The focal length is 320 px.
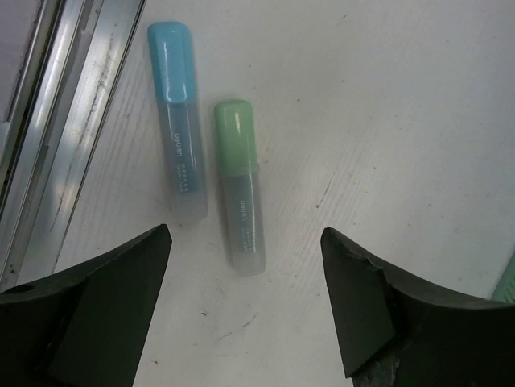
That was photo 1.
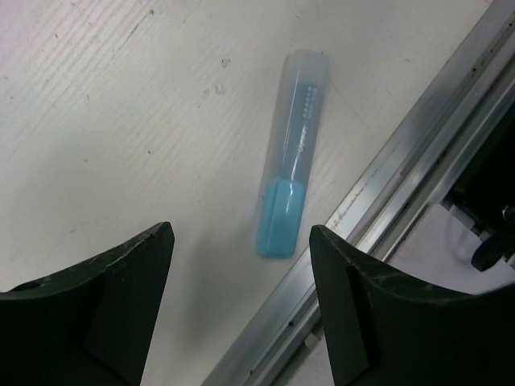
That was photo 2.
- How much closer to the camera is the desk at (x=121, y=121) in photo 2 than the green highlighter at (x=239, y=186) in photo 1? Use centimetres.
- 3.0 centimeters
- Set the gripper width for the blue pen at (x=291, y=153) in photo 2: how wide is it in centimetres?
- Approximately 2.7 centimeters
